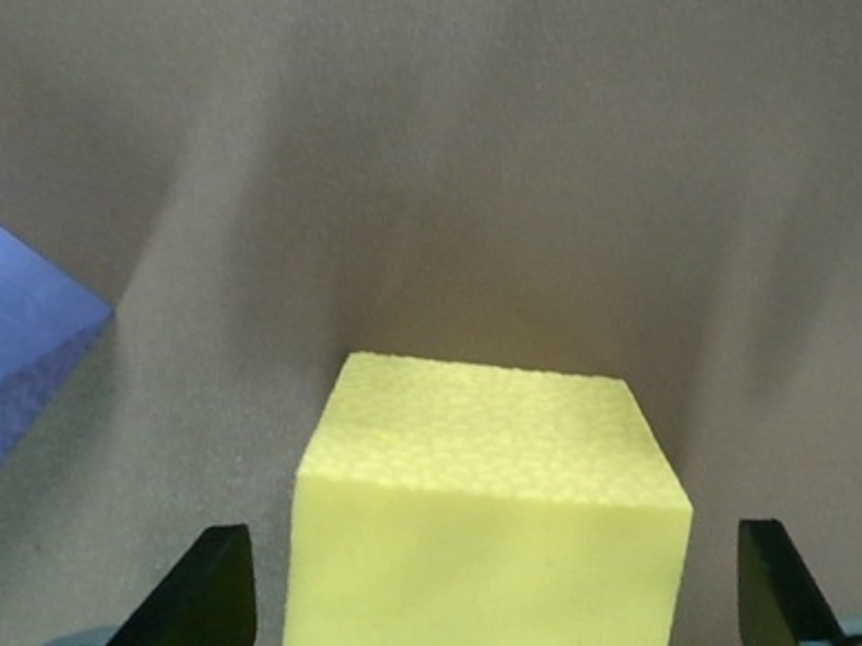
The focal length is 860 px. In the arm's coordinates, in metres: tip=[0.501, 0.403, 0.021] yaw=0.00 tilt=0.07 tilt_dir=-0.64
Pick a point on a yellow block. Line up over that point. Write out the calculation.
Yellow block: at (490, 517)
Where the gripper would land: (495, 539)
Gap right in the picture: about 0.000 m
Gap up in the picture: about 0.023 m
Picture right, in the arm's axes = (cos(yaw), sin(yaw)) = (cos(0.00), sin(0.00)) = (1.000, 0.000)
Picture up, in the arm's axes = (-sin(yaw), cos(yaw)) = (0.000, 1.000)
Move = gap right * picture right + gap up * picture up = 0.000 * (1.000, 0.000) + 0.023 * (0.000, 1.000) = (0.000, 0.023) m
Goal = tip + move = (0.501, 0.403) + (0.000, 0.023) = (0.501, 0.426) m
Distance to move = sqrt(0.000^2 + 0.023^2) = 0.023 m
Lined up before moving (within 0.02 m)? 0.023 >= 0.02, so no
